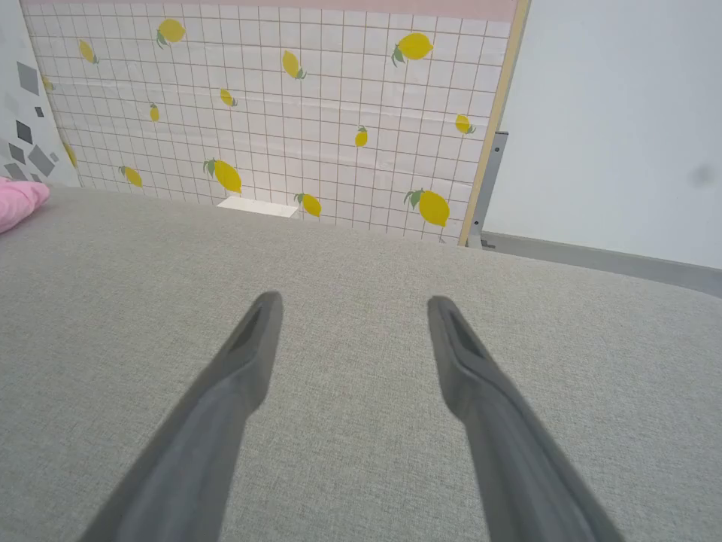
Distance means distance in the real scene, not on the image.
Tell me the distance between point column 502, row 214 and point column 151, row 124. 105.4cm
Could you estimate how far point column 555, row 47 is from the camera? 89.4cm
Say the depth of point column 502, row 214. 113.9cm
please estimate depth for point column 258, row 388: 8.8cm
